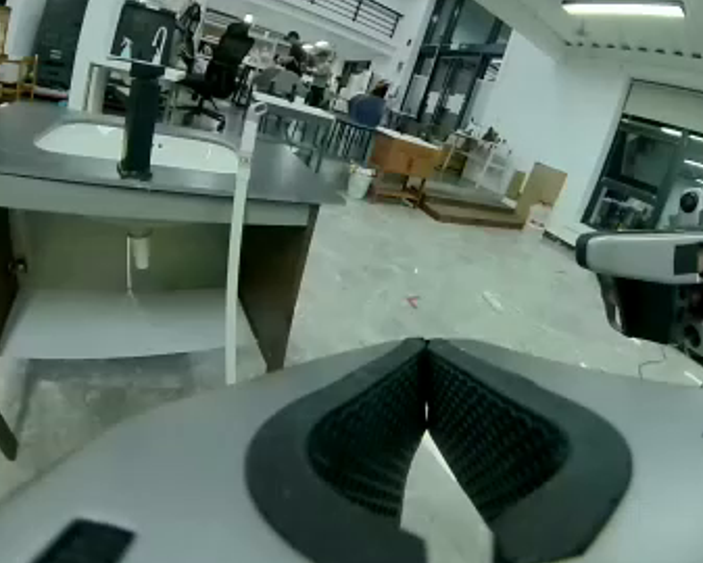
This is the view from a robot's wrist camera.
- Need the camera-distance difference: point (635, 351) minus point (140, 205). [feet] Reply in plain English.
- Point (635, 351) sits deeper in the scene than point (140, 205), by 4 feet.
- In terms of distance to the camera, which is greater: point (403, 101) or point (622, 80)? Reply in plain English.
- Of the pair point (403, 101) and point (622, 80), the one farther out is point (403, 101).
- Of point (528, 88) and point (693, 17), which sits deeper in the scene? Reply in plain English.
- Comparing point (528, 88) with point (693, 17), the object at greater depth is point (528, 88).
